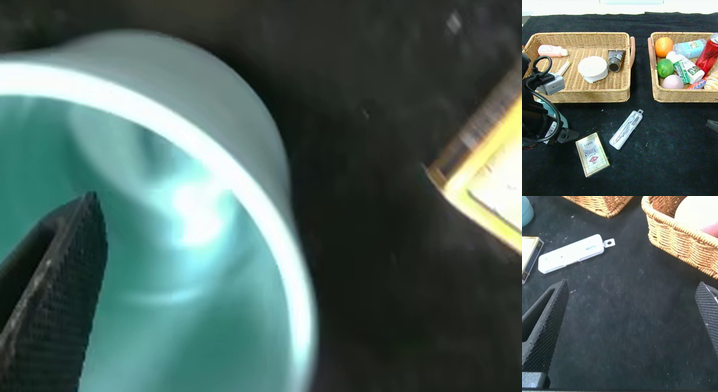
Is the pale teal mug @ (152, 332) set back farther from the camera than point (93, 269)? Answer yes or no. Answer: yes
how far is it point (289, 59) to the pale teal mug @ (152, 332)
In cm, please. Number only. Answer: 8.2
depth of point (329, 28)
In cm, please. Number only. Answer: 16.5
From the camera, how far is point (380, 116)? In cm, please. Number only. Answer: 17.3
